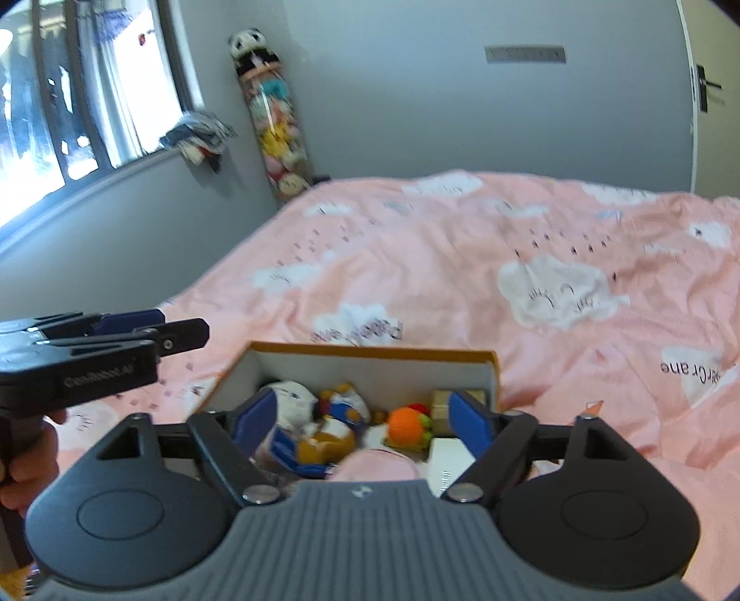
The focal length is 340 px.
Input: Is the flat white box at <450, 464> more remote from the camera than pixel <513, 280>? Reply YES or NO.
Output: NO.
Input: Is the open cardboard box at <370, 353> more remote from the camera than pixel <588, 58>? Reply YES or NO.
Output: NO.
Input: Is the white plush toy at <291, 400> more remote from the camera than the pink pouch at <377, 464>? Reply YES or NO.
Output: YES.
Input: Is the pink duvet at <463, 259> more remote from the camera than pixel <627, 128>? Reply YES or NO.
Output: NO.
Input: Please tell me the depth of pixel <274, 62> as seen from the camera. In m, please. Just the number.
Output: 1.651
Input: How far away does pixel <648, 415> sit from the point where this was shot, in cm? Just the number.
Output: 25.7
